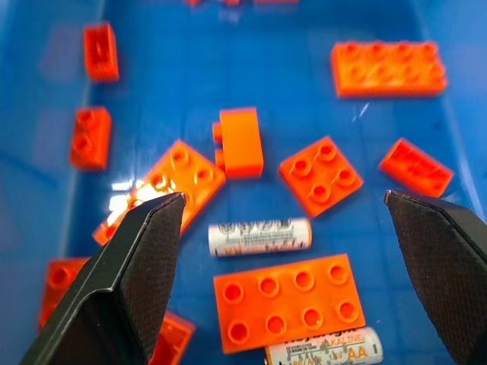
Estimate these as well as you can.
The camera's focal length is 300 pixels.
Query: The orange eight-stud brick, length end to end, in cm? Answer in JSON.
Result: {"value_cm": 6.0}
Query: What would you say the width of the orange eight-stud brick is, in cm? Answer in JSON.
Result: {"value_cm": 2.9}
